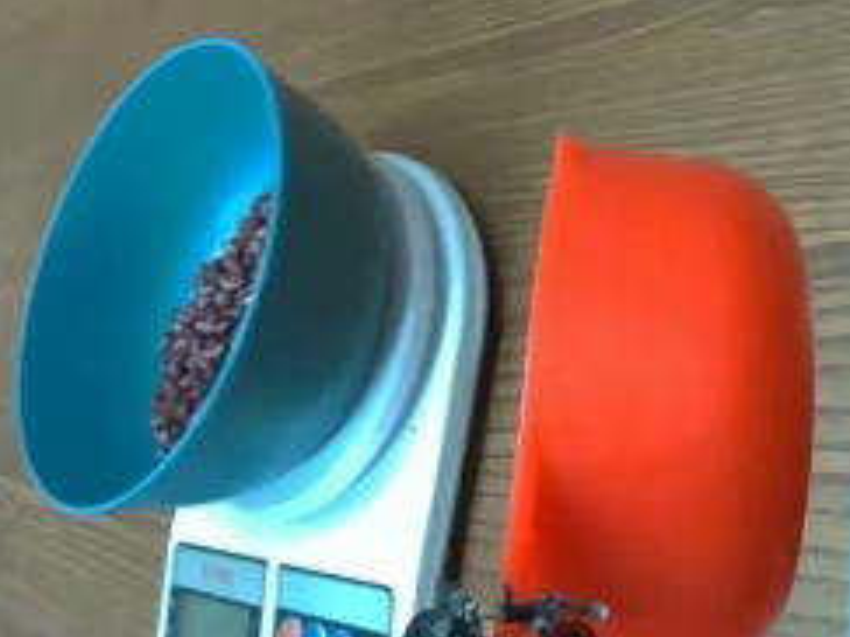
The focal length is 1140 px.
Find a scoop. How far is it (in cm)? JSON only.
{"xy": [662, 460], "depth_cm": 11.8}
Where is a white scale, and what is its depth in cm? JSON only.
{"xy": [306, 561], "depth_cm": 40.6}
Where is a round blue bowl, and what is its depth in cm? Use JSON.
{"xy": [211, 138], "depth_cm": 44.6}
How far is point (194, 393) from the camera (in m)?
0.42
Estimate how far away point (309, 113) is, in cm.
37.3
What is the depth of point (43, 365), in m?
0.43
